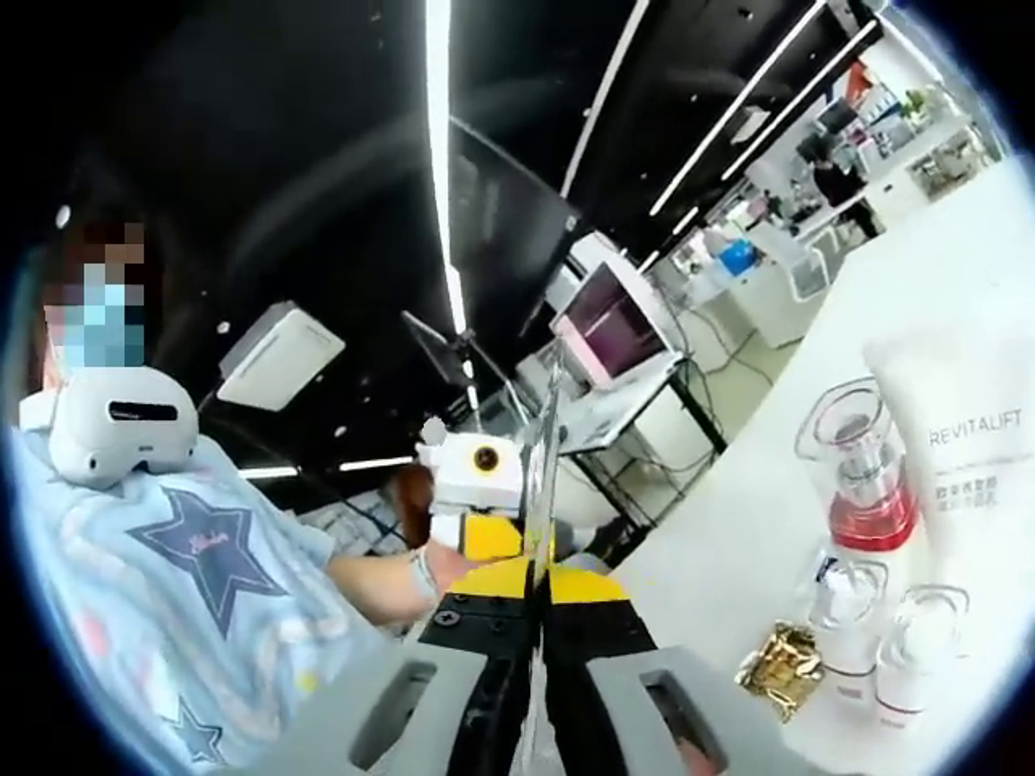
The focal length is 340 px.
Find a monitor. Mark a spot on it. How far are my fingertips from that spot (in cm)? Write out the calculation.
Where the fingertips would meet: at (568, 544), depth: about 12.8 cm
Monitor: at (605, 330), depth: about 75.2 cm
Forward = object depth - fingertip depth = 75.2 - 12.8 = 62.4 cm
Right of the fingertips: about 13.8 cm
Down from the fingertips: about -22.3 cm
Straight-line distance = sqrt(forward^2 + right^2 + down^2) = sqrt(62.4^2 + 13.8^2 + (-22.3)^2) = 67.7 cm
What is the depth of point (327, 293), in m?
2.128
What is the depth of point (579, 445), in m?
0.651
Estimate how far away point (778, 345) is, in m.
2.369
